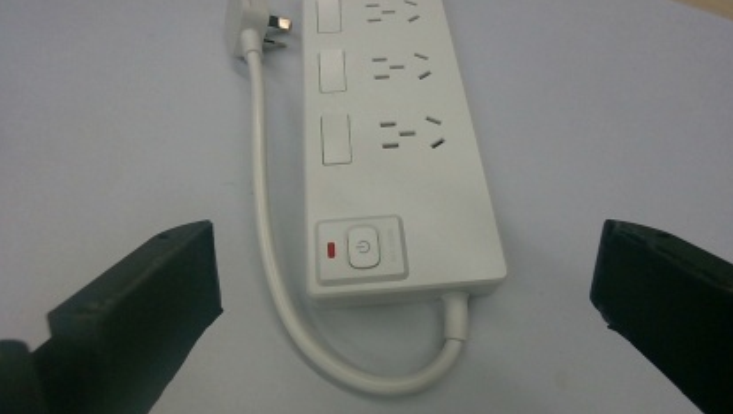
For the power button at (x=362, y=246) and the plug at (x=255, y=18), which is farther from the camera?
the plug
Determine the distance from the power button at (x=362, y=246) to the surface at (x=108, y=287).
109 millimetres
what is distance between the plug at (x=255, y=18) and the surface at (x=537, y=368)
235 millimetres
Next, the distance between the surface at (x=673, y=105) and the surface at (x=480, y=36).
123 millimetres
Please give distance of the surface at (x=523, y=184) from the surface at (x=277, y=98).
151 millimetres
